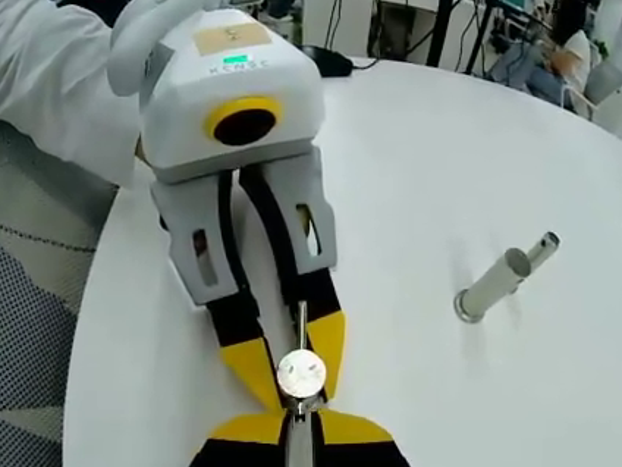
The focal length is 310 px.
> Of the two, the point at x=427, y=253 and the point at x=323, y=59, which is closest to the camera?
the point at x=427, y=253
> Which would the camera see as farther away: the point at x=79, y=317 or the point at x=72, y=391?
the point at x=79, y=317
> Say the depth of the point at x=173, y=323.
17.9 centimetres
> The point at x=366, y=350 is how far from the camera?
17.7 centimetres
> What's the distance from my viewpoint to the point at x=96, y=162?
16.7 centimetres
